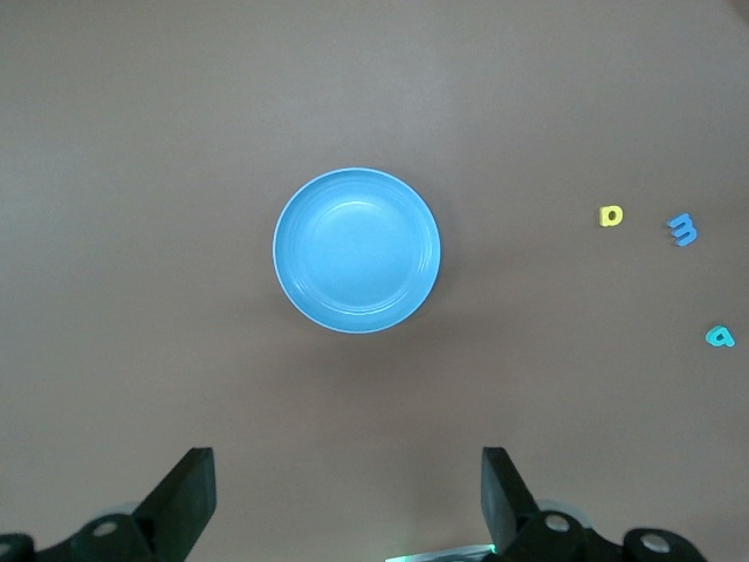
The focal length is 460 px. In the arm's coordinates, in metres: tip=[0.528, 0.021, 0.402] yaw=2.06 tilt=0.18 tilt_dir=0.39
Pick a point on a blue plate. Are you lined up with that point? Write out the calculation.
Blue plate: at (357, 237)
Spot straight below the gripper: (375, 251)
Offset right in the image: about -0.021 m
Offset up in the image: about 0.018 m
Image right, in the arm's axes = (cos(yaw), sin(yaw)) = (cos(2.06), sin(2.06)) = (-0.470, 0.883)
Image up, in the arm's axes = (-sin(yaw), cos(yaw)) = (-0.883, -0.470)
Move = offset right * image right + offset up * image up = -0.021 * (-0.470, 0.883) + 0.018 * (-0.883, -0.470) = (-0.006, -0.027) m
Goal = tip + move = (0.528, 0.021) + (-0.006, -0.027) = (0.522, -0.006) m
Length of the move = sqrt((-0.006)^2 + (-0.027)^2) = 0.028 m
Lined up (within 0.02 m)? 0.028 >= 0.02, so no
